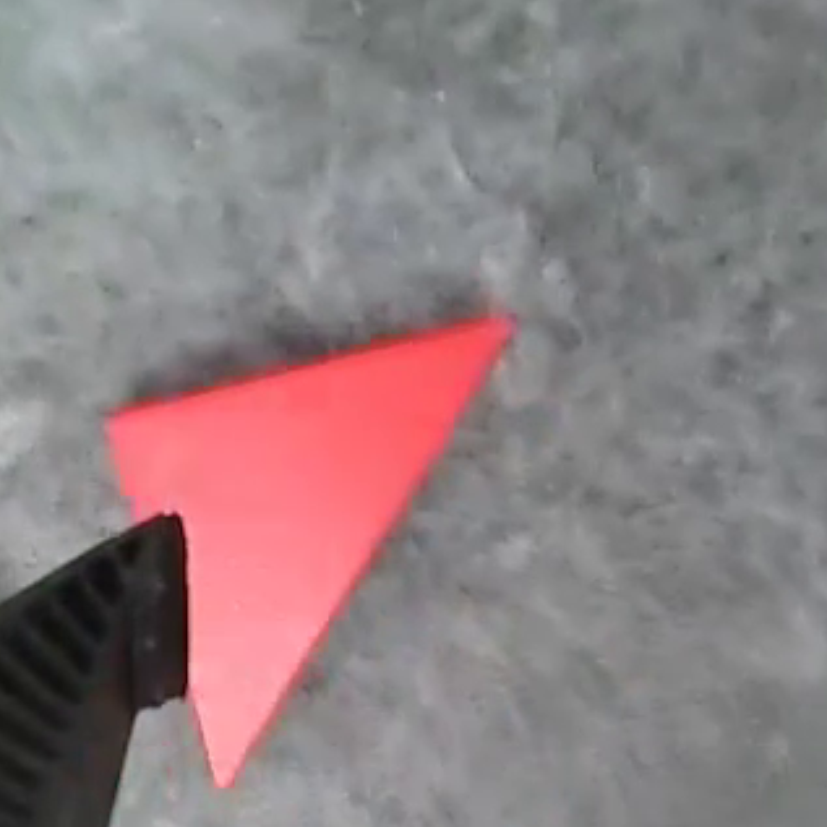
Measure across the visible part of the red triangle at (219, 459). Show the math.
Real size ≈ 4.7 cm
Endpoints: (132, 404), (372, 557)
Size in the image = √((372 − 132)² + (557 − 404)²) = 285 px
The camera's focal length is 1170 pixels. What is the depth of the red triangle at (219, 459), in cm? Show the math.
Distance from the camera = focal length × real size ÷ size in the image = 1170 × 4.7 ÷ 285 = 19.3 cm
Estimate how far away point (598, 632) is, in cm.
19.8
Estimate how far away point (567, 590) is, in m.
0.197
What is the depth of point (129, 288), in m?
0.195
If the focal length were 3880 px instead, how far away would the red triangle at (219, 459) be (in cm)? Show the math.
Distance from the camera = focal length × real size ÷ size in the image = 3880 × 4.7 ÷ 285 = 64.0 cm
